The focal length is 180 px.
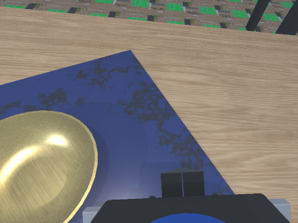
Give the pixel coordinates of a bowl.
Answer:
[22, 174]

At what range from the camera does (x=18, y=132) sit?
9.98 inches

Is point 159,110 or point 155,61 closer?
point 159,110

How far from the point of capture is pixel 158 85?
13.23 inches

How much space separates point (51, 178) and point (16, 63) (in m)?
0.244

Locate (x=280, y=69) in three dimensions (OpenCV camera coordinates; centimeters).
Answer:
(29.6, -9.4, 36.5)

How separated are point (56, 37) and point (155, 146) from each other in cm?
32.9

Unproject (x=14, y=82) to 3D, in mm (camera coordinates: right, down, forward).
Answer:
(-224, -49, 334)

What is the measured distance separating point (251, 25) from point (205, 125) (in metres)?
1.964

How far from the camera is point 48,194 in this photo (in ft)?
0.755

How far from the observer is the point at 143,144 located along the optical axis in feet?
0.878

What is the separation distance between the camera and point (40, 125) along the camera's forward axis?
25.8 cm

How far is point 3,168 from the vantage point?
0.245 metres

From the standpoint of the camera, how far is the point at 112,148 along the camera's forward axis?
0.868 ft

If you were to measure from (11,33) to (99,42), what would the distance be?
0.182 meters

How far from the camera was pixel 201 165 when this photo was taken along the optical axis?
248 mm
